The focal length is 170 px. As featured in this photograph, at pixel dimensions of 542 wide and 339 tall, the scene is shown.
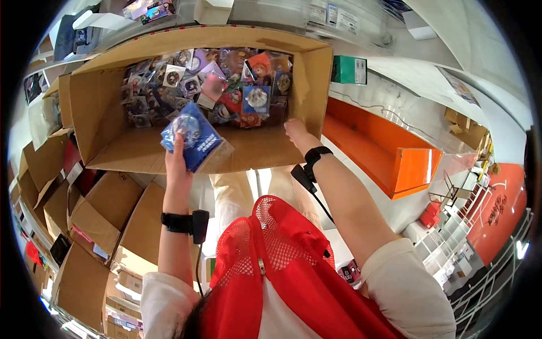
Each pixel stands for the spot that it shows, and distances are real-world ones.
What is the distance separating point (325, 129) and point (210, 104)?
0.502 m

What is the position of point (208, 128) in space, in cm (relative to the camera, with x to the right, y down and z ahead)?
(-11.9, -7.5, 30.2)

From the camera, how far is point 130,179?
92.9cm

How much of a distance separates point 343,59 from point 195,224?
1.871 feet

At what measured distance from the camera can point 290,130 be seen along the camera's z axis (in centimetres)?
43.1

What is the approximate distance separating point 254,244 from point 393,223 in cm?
262.6

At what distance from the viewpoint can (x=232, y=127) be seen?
2.362 ft

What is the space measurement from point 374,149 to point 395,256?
60.1 cm

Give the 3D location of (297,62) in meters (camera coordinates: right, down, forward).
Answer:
(0.099, -0.422, 0.588)

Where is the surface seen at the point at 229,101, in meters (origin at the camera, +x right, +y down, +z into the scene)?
(-0.168, -0.258, 0.617)

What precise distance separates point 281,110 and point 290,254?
0.598 m

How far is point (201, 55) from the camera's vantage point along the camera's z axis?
0.518m

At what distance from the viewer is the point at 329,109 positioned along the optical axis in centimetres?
75.7

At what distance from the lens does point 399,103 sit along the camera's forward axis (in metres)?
1.063

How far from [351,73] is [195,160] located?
0.500 meters

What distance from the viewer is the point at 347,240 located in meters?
0.234

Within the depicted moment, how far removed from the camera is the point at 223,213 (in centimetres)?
58.0

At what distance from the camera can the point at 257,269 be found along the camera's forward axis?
253 mm
